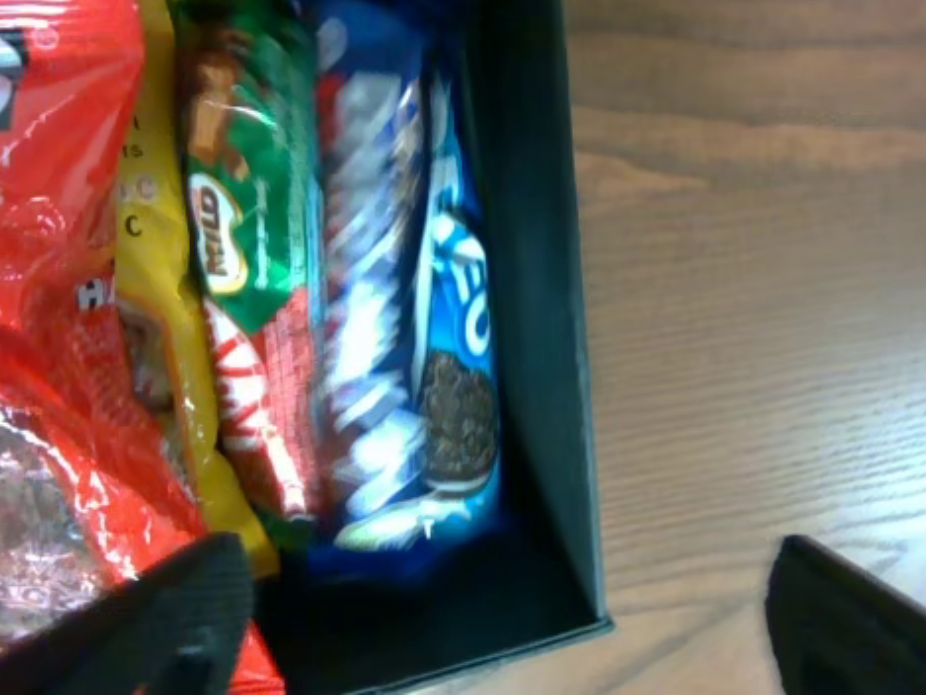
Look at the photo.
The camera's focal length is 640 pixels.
Q1. is the yellow packet left of the jaws
[A] No [B] Yes
A1. B

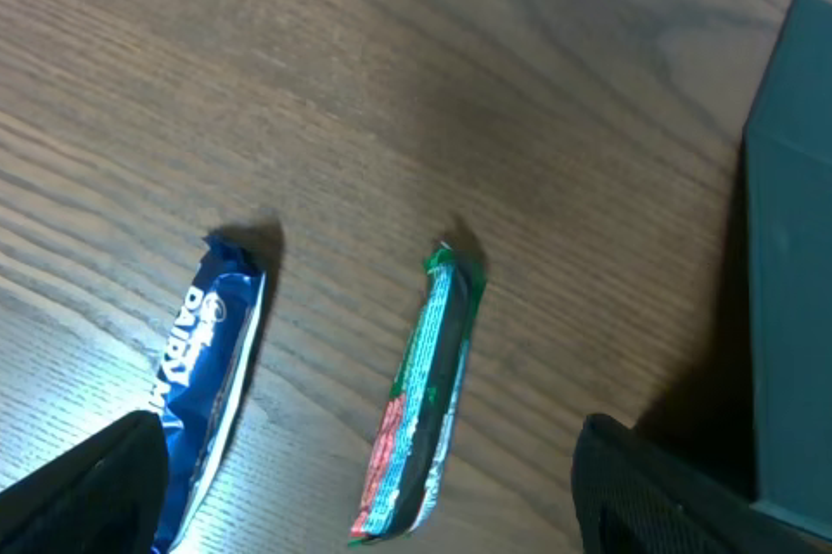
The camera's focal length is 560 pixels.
Q2. is the blue Cadbury Dairy Milk bar left of the jaws
[A] No [B] Yes
A2. B

